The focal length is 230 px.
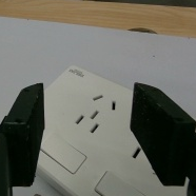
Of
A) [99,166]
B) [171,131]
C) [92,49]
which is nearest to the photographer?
[171,131]

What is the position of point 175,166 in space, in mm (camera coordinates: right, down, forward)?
(25, 22, 79)

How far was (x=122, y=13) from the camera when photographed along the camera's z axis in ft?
1.079

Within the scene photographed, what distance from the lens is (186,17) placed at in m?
0.310

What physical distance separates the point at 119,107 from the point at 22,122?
10.4 cm

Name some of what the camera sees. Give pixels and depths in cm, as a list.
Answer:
- white socket panel (98, 138): 15.1 cm

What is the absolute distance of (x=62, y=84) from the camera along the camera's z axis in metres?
0.183

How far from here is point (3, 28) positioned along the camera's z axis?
0.951ft

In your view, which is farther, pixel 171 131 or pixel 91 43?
pixel 91 43

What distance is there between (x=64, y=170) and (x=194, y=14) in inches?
10.81

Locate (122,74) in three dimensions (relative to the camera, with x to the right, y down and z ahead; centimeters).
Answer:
(2.3, -2.3, 22.2)

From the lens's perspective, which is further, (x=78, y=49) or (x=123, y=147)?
(x=78, y=49)

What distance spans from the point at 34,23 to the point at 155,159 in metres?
0.257

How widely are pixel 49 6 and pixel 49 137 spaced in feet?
0.902

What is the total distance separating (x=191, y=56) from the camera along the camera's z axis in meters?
0.232

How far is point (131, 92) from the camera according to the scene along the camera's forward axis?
0.572ft

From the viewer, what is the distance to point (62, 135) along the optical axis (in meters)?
0.153

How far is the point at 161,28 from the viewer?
299mm
